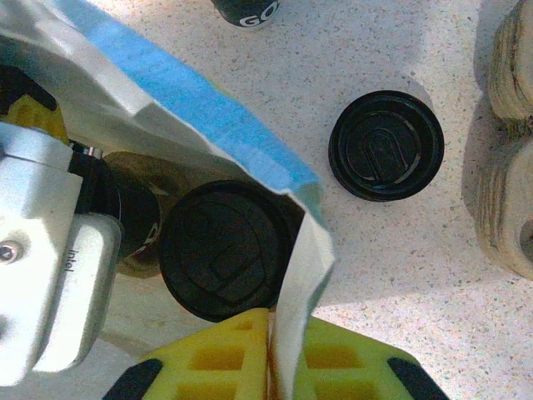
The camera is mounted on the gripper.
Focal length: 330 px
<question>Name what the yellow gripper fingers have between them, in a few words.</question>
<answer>the edge of a bag</answer>
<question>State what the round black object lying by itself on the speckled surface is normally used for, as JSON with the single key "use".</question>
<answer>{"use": "covering a drink cup"}</answer>
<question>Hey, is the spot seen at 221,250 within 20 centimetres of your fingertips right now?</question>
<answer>Yes</answer>
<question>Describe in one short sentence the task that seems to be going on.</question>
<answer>A robot gripper seems to be handling a bag with lidded cups or lids inside.</answer>
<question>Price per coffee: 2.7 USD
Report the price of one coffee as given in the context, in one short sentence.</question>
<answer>One coffee costs 2.7 USD.</answer>
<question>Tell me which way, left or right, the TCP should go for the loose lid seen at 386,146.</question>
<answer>Right</answer>
